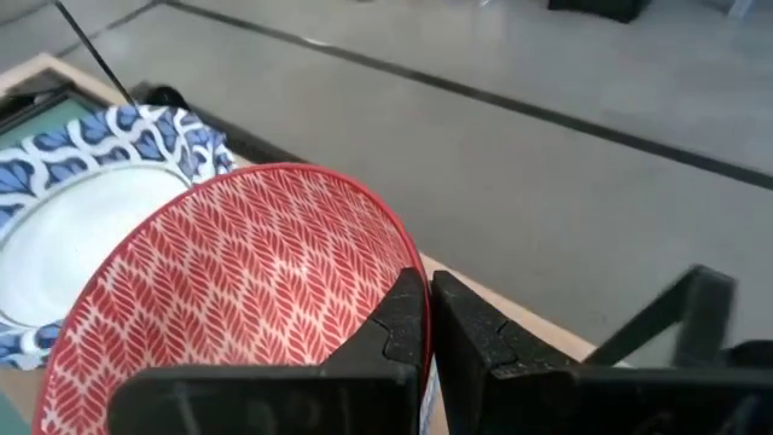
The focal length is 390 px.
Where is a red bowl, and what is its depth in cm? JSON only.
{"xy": [248, 278], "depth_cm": 15.5}
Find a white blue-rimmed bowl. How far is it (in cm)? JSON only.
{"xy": [127, 138], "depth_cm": 30.7}
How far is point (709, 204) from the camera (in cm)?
145.0
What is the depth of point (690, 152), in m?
1.622
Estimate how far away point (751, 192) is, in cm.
147.7
